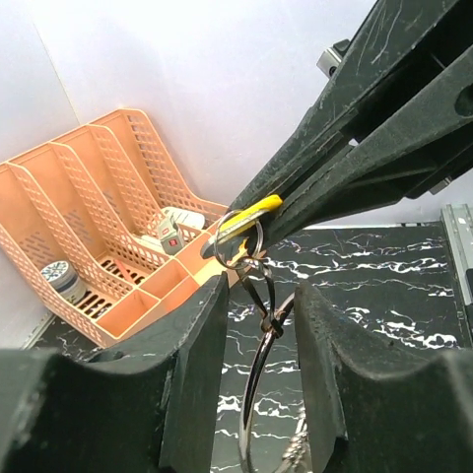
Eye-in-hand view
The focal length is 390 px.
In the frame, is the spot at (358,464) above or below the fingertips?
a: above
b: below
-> b
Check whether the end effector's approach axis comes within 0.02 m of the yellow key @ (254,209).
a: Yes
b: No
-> b
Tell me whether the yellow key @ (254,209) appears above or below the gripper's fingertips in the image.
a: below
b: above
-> b
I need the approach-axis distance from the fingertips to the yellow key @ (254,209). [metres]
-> 0.011 m.
